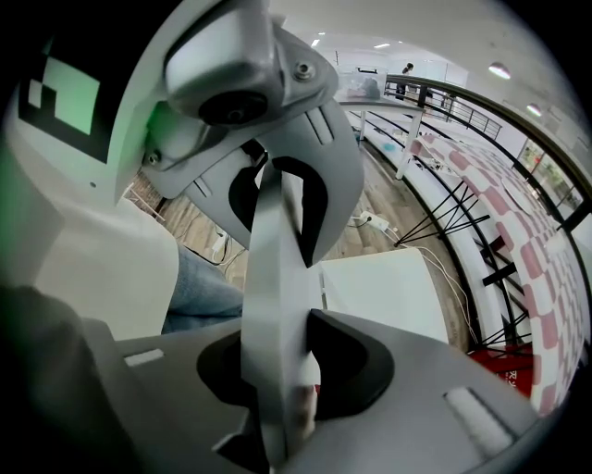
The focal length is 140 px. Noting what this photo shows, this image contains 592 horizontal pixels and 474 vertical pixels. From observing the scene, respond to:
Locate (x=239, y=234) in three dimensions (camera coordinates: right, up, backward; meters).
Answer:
(-0.038, 0.004, -0.090)

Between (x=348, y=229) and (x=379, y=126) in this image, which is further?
(x=379, y=126)

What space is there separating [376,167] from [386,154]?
258 millimetres

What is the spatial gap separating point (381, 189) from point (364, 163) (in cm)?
49.1

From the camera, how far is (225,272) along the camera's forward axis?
1.02 m

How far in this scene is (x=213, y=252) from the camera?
114.2 centimetres

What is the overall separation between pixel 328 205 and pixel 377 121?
2.51 meters

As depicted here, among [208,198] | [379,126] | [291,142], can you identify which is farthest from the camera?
[379,126]

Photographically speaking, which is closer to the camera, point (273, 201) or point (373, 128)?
point (273, 201)

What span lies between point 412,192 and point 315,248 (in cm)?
157.3

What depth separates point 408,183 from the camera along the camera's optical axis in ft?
3.68

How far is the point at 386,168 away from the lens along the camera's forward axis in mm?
1330

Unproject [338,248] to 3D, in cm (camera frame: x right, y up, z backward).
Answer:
(29.8, -5.8, -95.6)

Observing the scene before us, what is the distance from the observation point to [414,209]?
99.1cm

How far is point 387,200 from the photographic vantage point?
43.14 inches

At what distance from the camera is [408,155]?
968 mm

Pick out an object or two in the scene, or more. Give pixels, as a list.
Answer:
- seat (379,287)

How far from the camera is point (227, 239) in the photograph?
117.7 centimetres
